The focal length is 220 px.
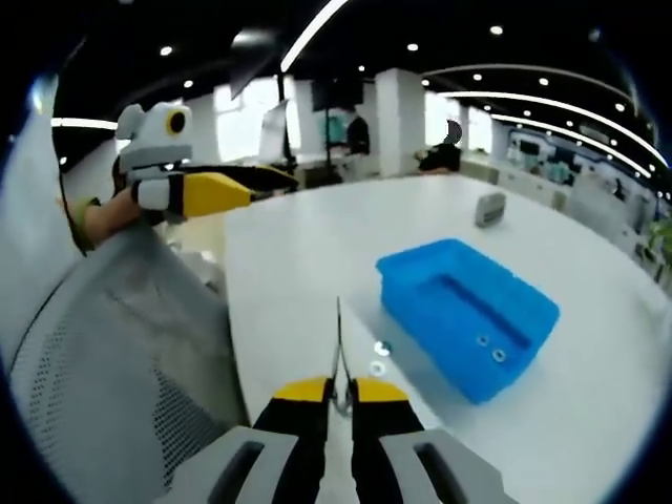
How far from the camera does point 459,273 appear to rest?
0.815 ft

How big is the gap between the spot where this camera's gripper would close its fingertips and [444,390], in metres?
0.092

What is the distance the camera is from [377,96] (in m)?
3.344

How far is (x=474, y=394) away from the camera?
0.126m

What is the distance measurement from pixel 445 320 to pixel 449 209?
1.336 ft

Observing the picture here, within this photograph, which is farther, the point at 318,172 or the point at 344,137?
the point at 318,172

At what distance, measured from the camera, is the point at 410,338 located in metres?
0.198

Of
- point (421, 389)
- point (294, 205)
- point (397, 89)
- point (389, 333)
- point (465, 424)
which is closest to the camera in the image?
point (465, 424)

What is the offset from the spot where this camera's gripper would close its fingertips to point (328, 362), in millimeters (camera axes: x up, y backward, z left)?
(-21, -59, 14)

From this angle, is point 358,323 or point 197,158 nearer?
point 358,323

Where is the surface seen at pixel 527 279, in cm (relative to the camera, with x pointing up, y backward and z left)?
(-1.7, -24.9, -28.7)

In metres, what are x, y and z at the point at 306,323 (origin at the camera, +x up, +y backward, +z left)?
(-0.058, -0.226, 0.034)

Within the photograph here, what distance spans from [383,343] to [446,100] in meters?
5.763

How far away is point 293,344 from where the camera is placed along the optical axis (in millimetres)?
203

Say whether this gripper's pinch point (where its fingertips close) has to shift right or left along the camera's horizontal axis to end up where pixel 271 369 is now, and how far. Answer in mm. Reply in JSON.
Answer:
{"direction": "left", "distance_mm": 65}

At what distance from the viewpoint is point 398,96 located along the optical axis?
2.710 meters

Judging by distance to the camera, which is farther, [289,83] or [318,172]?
[289,83]

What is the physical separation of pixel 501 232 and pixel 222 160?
13.074 feet

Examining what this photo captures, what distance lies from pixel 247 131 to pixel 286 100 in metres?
3.231

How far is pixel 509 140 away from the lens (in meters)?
3.628

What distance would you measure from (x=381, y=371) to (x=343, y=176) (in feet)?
7.551

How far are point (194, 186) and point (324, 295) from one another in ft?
0.620

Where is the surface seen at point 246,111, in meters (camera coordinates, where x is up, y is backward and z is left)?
(2.647, -2.818, 1.560)

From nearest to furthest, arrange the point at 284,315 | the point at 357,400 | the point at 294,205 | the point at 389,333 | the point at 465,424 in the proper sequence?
the point at 357,400
the point at 465,424
the point at 389,333
the point at 284,315
the point at 294,205

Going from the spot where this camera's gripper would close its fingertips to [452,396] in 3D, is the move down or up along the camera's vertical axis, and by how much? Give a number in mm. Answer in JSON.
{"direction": "down", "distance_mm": 41}

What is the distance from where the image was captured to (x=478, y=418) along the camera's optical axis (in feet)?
0.387

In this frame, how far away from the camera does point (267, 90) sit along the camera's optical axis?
274.8 centimetres
